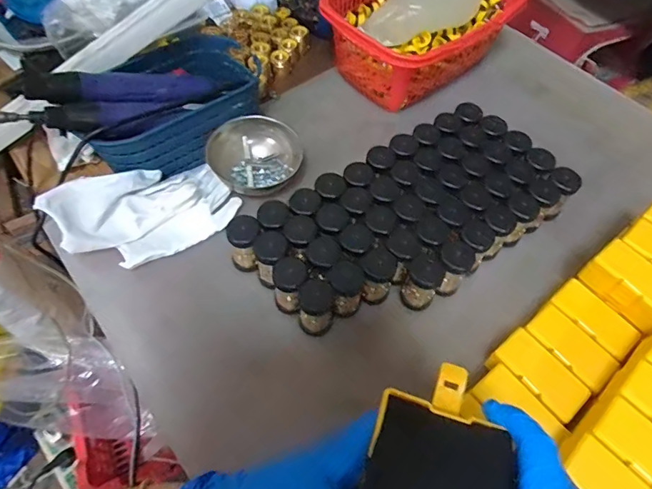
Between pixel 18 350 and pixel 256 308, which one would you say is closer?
pixel 256 308

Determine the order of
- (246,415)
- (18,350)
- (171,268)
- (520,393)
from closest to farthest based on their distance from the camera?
(520,393) → (246,415) → (171,268) → (18,350)

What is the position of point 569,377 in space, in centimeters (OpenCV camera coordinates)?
(22.4, 12.2, 41.8)

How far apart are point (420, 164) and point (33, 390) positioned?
2.500 feet

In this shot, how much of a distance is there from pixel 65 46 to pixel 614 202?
79.2 cm

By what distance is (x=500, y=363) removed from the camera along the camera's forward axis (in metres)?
0.425

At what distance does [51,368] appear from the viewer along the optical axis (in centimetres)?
80.3

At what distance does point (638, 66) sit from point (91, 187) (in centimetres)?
174.4

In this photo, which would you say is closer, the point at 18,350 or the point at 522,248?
the point at 522,248

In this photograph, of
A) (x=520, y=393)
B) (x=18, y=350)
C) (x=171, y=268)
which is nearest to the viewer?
(x=520, y=393)

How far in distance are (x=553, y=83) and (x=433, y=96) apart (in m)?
0.189

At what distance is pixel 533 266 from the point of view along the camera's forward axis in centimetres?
52.9

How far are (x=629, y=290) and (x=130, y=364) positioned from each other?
492 mm

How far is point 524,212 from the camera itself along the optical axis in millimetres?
482

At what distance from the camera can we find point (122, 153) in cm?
50.2

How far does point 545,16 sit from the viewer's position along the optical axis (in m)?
1.257

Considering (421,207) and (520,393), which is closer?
(520,393)

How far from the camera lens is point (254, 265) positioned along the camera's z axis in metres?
0.498

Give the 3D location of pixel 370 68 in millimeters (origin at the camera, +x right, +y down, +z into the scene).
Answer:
(62, -244, 600)

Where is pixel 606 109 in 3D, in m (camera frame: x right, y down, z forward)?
(0.417, -0.201, 0.642)

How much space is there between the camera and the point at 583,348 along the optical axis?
430 millimetres

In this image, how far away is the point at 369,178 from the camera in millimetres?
500

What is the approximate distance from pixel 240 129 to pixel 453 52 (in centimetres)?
29.5
